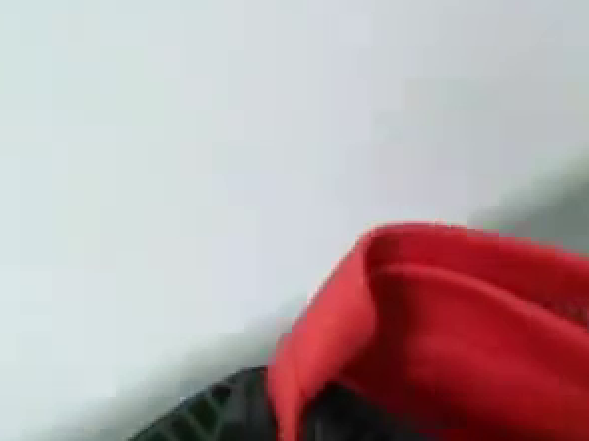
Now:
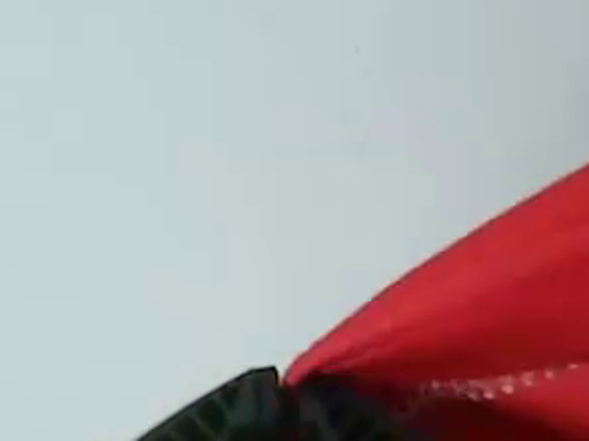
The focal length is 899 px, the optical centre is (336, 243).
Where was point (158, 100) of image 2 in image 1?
[35, 16]
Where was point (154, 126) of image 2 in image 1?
[23, 41]
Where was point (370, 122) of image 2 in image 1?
[243, 99]
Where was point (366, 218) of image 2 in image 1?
[211, 188]
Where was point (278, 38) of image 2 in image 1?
out of view
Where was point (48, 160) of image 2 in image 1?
out of view
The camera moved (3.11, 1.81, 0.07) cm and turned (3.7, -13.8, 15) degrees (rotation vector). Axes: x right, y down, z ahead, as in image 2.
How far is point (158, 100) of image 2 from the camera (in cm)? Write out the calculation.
In image 1: (35, 16)
Lens distortion: small
With the camera's turn undone = (35, 16) rotated by (-3.7, 13.8, -15) degrees = (225, 139)
Disparity in x = 225 - 158 = 67 px
Pixels from centre = 225 - 336 = -111 px
Depth = (focal length * move right - pixels from centre * move ahead) / disparity = (899 * 3.11 - (-111) * 0.07) / 67 = (2795.89 - (-7.77)) / 67 = 2803.66 / 67 = 41.8 cm
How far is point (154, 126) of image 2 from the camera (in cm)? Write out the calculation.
In image 1: (23, 41)
Lens distortion: small
With the camera's turn undone = (23, 41) rotated by (-3.7, 13.8, -15) degrees = (220, 165)
Disparity in x = 220 - 154 = 66 px
Pixels from centre = 220 - 336 = -116 px
Depth = (focal length * move right - pixels from centre * move ahead) / disparity = (899 * 3.11 - (-116) * 0.07) / 66 = (2795.89 - (-8.12)) / 66 = 2804.01 / 66 = 42.5 cm
